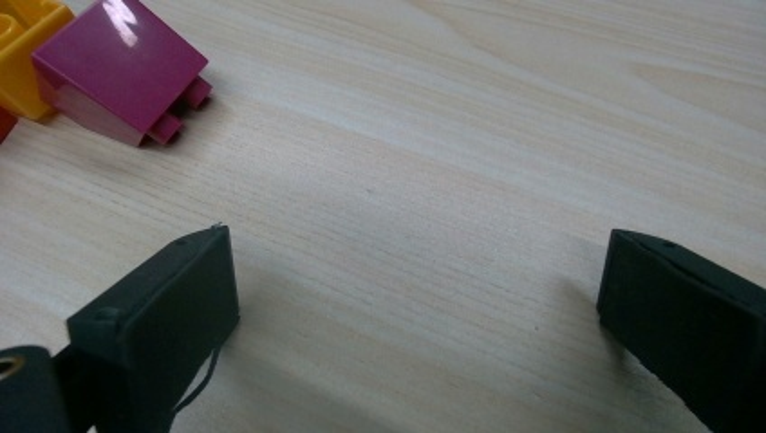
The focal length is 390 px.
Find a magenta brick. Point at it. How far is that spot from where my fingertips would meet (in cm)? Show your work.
Where the fingertips would meet: pixel (413, 246), depth ≈ 11.2 cm
Magenta brick: pixel (121, 76), depth ≈ 10.6 cm
Ahead = object depth − fingertip depth = 10.6 − 11.2 = -0.6 cm
Right of the fingertips ≈ -8.0 cm
Down from the fingertips ≈ -4.7 cm
Total distance = √(ahead² + right² + down²) = √((-0.6)² + (-8.0)² + (-4.7)²) = 9.3 cm
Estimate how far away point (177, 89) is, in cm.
11.5
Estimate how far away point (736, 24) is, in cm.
15.0
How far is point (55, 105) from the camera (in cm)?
11.9
